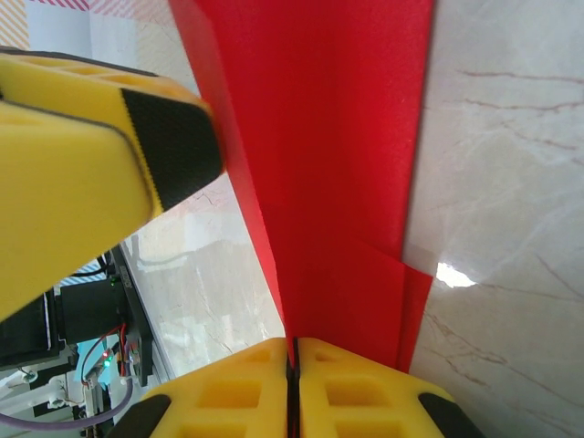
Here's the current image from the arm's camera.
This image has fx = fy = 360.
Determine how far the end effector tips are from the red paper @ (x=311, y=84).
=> About 0.066 m.
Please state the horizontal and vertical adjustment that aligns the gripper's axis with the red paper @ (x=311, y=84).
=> 0.003 m to the right, 0.065 m up.
